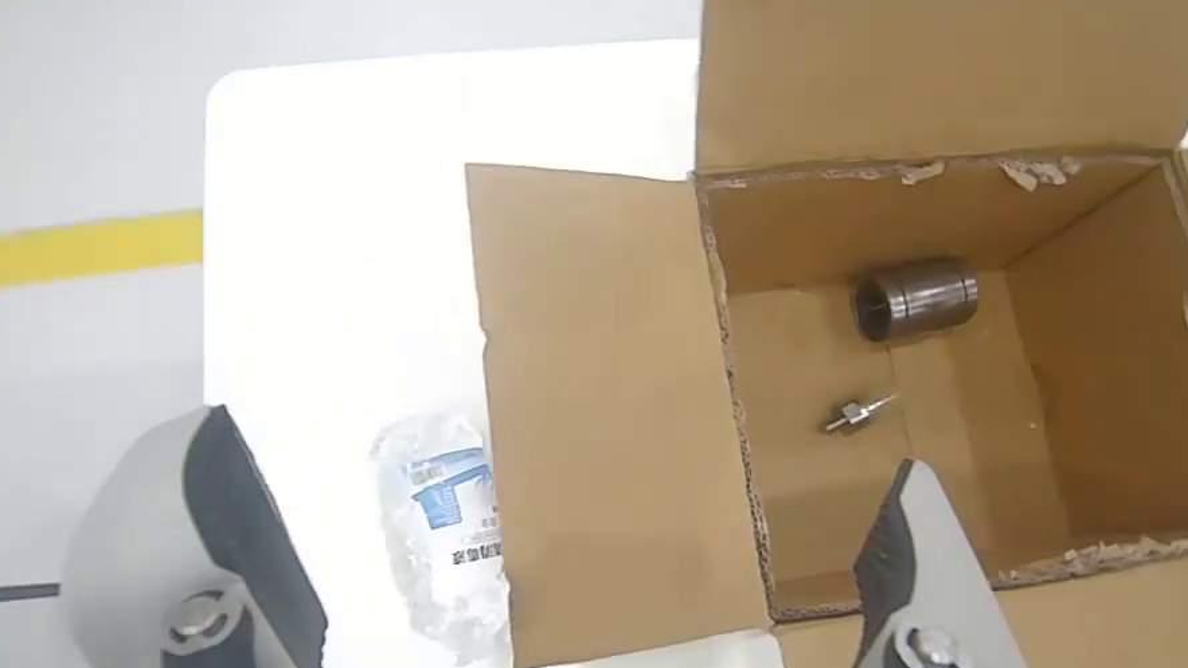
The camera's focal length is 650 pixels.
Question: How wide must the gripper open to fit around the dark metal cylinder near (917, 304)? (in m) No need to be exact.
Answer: Maybe 0.05 m.

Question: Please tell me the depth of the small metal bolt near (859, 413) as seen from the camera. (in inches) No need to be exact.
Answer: Close to 18 in.

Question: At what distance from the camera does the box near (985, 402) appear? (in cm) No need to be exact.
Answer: About 49 cm from the camera.

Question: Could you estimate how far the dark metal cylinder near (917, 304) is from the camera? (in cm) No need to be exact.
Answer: Around 45 cm.

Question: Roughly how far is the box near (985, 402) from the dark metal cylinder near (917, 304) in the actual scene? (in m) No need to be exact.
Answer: Straight line: 0.11 m.

